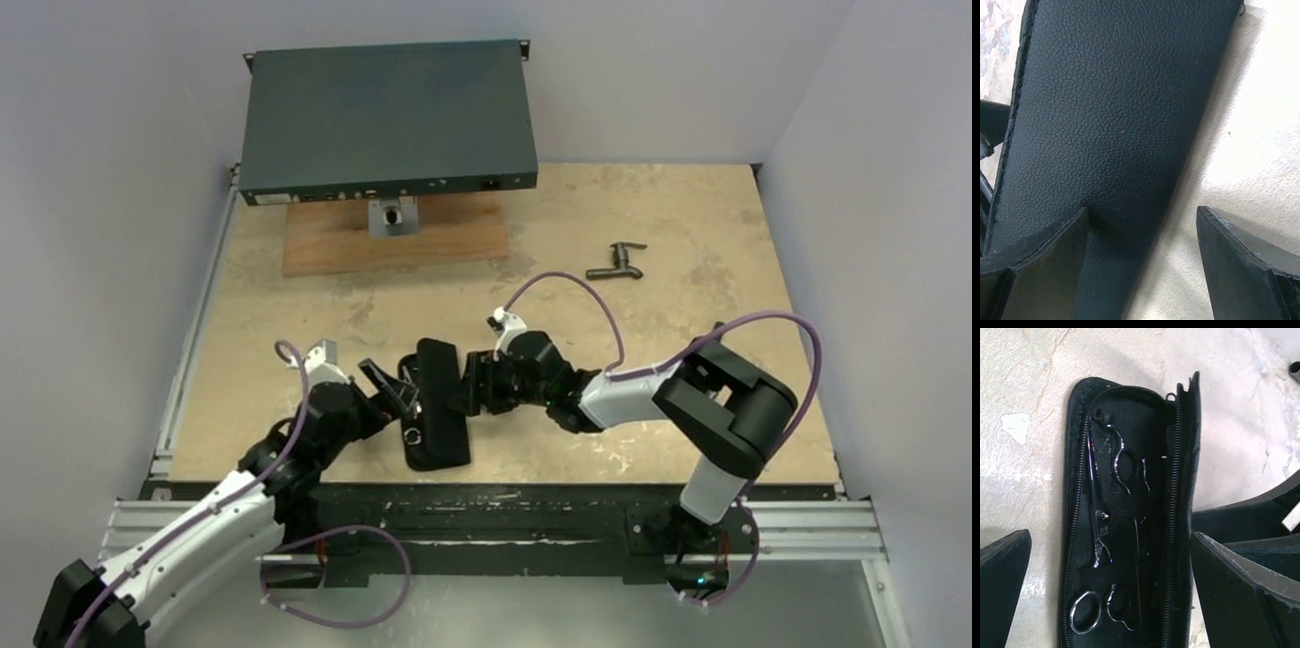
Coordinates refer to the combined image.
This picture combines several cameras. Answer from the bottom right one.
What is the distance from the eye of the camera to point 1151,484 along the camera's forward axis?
22.9cm

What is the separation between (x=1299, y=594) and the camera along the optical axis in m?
0.072

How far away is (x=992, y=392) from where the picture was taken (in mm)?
149

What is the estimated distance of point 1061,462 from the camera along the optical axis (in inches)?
7.08

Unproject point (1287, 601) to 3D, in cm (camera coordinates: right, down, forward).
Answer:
(3.3, 2.5, 6.5)

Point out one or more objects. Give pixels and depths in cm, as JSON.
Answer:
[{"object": "case", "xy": [1131, 415], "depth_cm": 21.5}]

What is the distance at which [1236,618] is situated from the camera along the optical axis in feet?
0.298

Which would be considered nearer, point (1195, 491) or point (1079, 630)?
point (1079, 630)

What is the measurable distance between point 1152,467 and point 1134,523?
0.047 m

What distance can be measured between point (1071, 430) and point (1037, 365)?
1.67 inches

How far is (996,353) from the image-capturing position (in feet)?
0.491

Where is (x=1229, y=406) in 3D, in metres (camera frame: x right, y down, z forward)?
(0.100, -0.091, 0.326)

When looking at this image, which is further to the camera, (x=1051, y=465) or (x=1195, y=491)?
(x=1195, y=491)

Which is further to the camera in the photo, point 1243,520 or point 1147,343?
point 1243,520

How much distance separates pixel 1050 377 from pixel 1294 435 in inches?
16.83

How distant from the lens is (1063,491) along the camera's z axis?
18.1 centimetres

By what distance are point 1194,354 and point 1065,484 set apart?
0.184 metres

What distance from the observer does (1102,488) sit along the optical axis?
0.649ft
